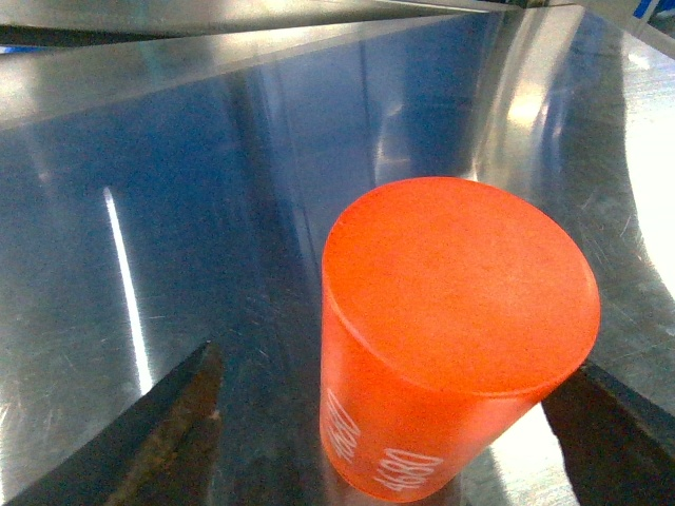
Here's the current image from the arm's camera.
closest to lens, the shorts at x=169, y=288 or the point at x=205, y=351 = not in this picture
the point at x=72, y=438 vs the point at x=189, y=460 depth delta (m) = 0.06
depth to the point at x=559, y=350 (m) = 0.07
